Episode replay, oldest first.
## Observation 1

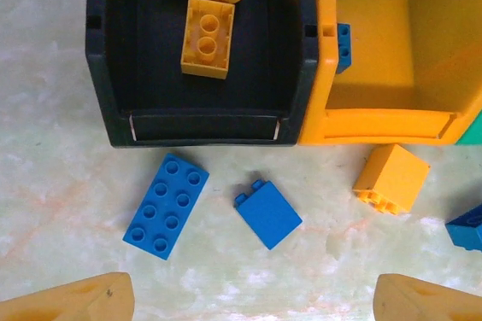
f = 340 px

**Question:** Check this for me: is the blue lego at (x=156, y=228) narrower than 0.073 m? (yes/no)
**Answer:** Yes

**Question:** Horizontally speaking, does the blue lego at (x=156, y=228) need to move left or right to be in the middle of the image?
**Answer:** right

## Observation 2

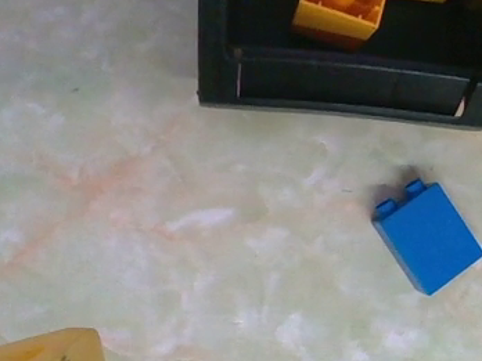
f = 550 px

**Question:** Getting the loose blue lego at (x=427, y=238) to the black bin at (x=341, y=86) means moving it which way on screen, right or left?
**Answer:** left

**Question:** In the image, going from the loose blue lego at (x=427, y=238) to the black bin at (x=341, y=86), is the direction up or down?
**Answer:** up

